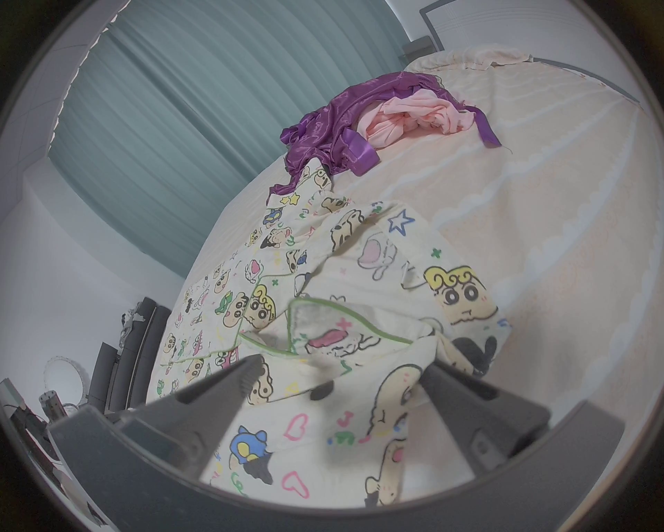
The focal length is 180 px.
(1) depth of the point at (x=314, y=123)
[centimetres]
Solution: 34.0
(2) depth of the point at (x=290, y=266)
[centimetres]
Solution: 20.7
(3) depth of the point at (x=229, y=142)
[centimetres]
Solution: 112.4
(4) depth of the point at (x=225, y=250)
[centimetres]
Solution: 45.1
(5) depth of the point at (x=258, y=179)
[centimetres]
Solution: 94.0
(6) depth of the point at (x=437, y=209)
[centimetres]
Solution: 14.1
(7) Is the point at (x=259, y=175) less than 40 centimeters out from the lens? Write 1 for yes and 0 for no.
Solution: 0
(8) Let me check the distance from the point at (x=290, y=266) to the point at (x=259, y=175). [centimetres]
Solution: 113.0
